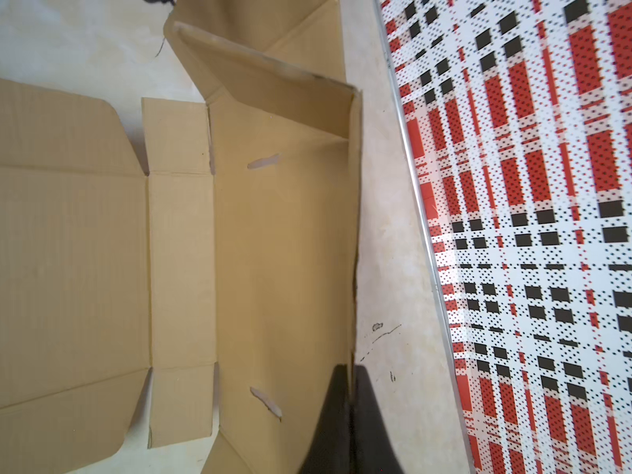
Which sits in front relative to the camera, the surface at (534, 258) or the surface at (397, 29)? The surface at (534, 258)
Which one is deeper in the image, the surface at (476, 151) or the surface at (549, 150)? The surface at (476, 151)
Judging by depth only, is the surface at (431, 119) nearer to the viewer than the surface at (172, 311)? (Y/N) N
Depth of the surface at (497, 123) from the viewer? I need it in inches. 14.7 in
